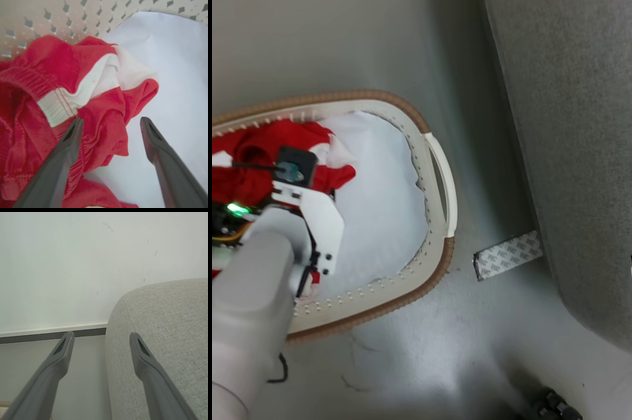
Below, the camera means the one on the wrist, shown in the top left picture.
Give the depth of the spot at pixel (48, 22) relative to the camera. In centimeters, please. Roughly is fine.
11 centimeters
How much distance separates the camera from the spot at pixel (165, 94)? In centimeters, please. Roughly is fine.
15 centimeters
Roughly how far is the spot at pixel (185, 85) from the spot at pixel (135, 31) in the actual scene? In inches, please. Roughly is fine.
3 inches
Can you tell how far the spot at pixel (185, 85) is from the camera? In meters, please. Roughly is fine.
0.15 meters
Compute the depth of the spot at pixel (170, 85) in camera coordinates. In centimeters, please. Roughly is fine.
15 centimeters
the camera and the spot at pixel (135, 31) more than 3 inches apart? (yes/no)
yes
